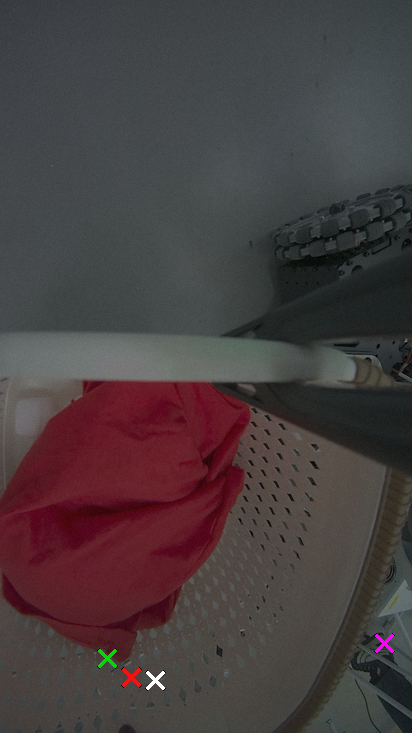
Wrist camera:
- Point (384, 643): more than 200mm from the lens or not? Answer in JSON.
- {"value": true}
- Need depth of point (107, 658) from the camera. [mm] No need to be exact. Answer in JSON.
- {"value_mm": 248}
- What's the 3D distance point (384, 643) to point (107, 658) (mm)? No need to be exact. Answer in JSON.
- {"value_mm": 557}
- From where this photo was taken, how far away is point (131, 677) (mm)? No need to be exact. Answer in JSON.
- {"value_mm": 238}
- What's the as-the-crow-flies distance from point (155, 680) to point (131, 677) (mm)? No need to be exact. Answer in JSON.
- {"value_mm": 22}
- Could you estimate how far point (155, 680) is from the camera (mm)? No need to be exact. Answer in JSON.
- {"value_mm": 235}
